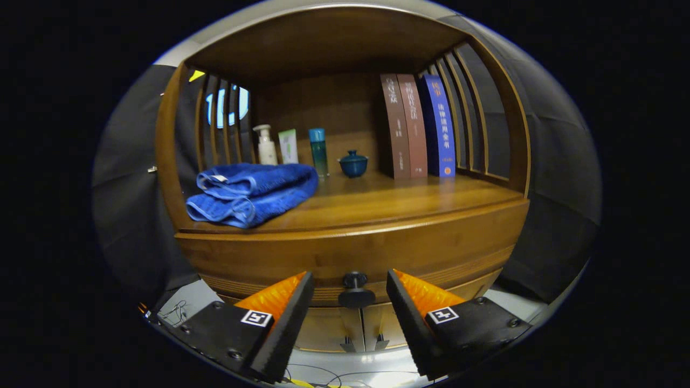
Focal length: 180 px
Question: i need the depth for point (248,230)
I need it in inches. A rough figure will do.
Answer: 7 inches

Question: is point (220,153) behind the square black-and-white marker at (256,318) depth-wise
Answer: yes

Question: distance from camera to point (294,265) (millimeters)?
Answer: 170 millimeters

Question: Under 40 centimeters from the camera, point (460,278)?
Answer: yes

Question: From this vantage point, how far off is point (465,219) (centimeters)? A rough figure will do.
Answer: 16 centimeters

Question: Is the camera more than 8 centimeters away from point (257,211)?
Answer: yes

